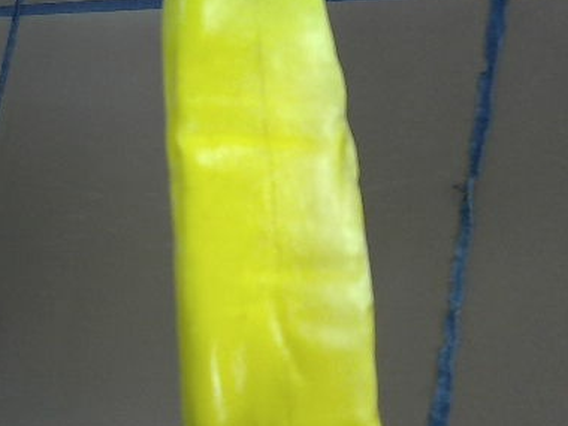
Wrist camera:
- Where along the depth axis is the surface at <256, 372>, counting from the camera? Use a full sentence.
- The surface at <256, 372> lies at roughly 11.7 cm from the camera.
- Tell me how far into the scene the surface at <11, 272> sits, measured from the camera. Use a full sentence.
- Seen from the camera, the surface at <11, 272> lies at a depth of 52.8 cm.
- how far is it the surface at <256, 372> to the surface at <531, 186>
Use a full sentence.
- As the crow flies, the surface at <256, 372> to the surface at <531, 186> is 26.7 cm.
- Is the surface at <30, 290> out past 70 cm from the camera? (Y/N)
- N
